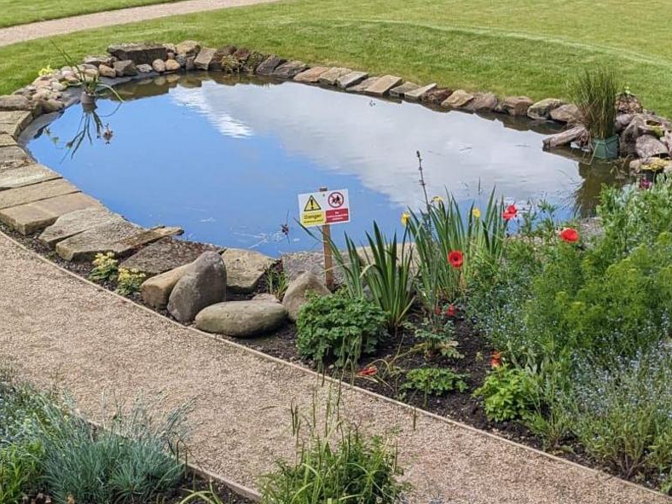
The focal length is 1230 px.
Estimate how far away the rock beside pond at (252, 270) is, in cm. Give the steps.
Edge pixels: (224, 263), (276, 263)
Actual size ~ 27.8 cm
Apparent size = 276 - 224 = 52 px
Depth = focal length * actual size / apparent size = 1230 * 27.8 / 52 = 657.6 cm
